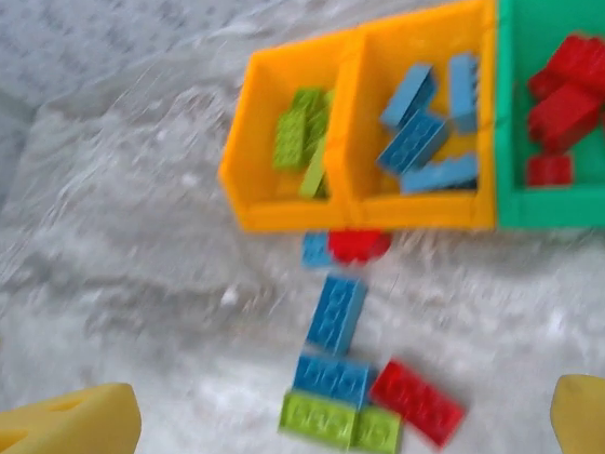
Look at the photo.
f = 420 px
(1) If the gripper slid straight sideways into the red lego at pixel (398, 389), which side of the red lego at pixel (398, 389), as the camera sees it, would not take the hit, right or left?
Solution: Right
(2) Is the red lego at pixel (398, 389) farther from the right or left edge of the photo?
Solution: Left
